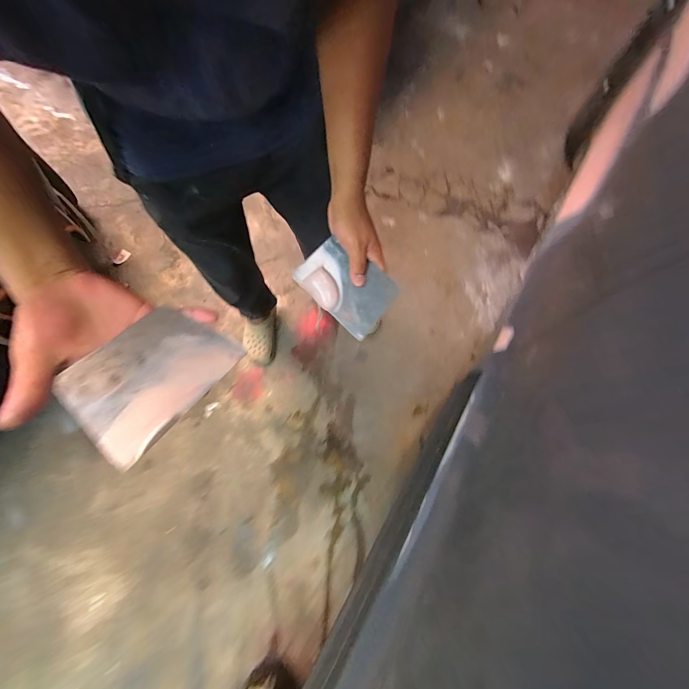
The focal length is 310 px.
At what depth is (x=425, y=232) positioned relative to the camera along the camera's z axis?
58.44 inches

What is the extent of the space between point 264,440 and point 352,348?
49.1 centimetres

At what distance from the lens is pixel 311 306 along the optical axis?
4.258 ft

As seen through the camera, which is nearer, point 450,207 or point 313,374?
point 313,374

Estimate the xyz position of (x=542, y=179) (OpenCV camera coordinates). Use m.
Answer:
(1.021, -0.851, 1.577)

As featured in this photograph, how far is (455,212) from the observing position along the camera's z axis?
1539 millimetres

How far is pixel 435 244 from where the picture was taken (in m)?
1.465

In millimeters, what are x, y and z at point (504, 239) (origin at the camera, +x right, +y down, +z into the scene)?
(768, -505, 1466)

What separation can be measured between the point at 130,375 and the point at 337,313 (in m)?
0.272

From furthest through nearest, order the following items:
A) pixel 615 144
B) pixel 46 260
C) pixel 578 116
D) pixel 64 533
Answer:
pixel 578 116
pixel 64 533
pixel 615 144
pixel 46 260

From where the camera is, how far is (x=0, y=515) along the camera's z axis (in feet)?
3.586

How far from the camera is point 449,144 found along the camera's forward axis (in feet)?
5.498

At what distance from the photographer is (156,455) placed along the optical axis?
109.2 centimetres

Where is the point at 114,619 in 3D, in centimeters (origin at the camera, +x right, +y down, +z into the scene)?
(-70.3, 84.2, 93.4)

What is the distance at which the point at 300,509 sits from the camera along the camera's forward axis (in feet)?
3.499

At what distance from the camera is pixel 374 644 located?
2.300 ft

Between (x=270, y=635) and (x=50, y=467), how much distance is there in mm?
913

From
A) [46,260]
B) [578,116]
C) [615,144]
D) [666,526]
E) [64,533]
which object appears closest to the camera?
[46,260]

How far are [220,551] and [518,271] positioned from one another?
5.269ft

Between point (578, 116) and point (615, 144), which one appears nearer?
point (615, 144)

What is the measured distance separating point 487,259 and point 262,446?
50.37 inches

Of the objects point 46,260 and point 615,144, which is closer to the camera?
point 46,260

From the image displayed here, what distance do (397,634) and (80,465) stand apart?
112.1cm
